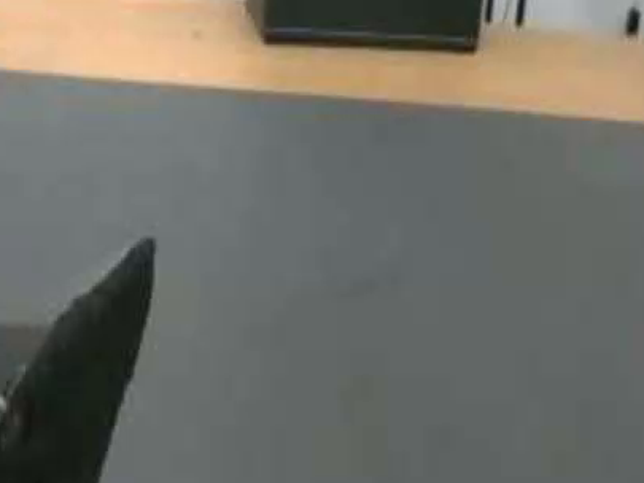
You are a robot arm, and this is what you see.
depth of the mat at [388, 350]:
0.327 m
farther from lens, the point at [544, 105] or the point at [145, 208]:
The point at [544, 105]
the point at [387, 364] range from camera:
0.319 m
depth of the point at [306, 137]:
0.507 m
range delta the point at [363, 86] minus the point at [108, 173]:
0.159 m
the point at [638, 99] depth from viewpoint:
0.647 m
